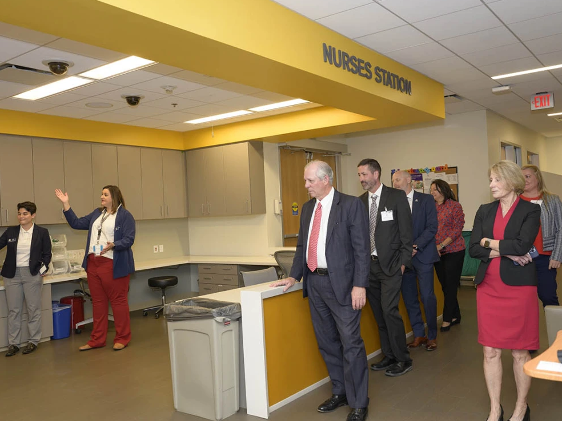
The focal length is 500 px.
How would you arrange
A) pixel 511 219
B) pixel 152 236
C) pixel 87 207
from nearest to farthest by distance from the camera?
pixel 511 219 < pixel 87 207 < pixel 152 236

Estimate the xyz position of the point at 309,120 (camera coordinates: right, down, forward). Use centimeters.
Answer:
(41, -131, 720)

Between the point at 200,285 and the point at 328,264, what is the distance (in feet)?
16.6

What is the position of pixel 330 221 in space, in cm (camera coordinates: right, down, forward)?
(34, 8, 342)

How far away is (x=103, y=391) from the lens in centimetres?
443

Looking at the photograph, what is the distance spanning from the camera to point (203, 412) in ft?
12.1

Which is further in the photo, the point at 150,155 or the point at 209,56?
the point at 150,155

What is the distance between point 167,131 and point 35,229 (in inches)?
117

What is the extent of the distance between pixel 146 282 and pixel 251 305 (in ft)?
16.9

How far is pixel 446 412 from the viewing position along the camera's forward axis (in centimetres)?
347

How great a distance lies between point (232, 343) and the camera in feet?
12.1

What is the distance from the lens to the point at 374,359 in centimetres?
475

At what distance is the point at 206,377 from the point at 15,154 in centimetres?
444

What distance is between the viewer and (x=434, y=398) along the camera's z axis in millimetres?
3730

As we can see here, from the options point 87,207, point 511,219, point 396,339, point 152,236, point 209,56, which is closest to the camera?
point 511,219

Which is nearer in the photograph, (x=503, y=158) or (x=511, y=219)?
(x=511, y=219)

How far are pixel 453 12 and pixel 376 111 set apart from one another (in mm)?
1879

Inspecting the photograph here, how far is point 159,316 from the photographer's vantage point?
7521 mm

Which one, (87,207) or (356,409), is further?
(87,207)

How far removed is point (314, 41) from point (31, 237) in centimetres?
415

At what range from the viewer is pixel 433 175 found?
8.71 m

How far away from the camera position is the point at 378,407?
11.9 feet

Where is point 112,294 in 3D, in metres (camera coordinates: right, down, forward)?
(-1.95, 0.97, 5.85)
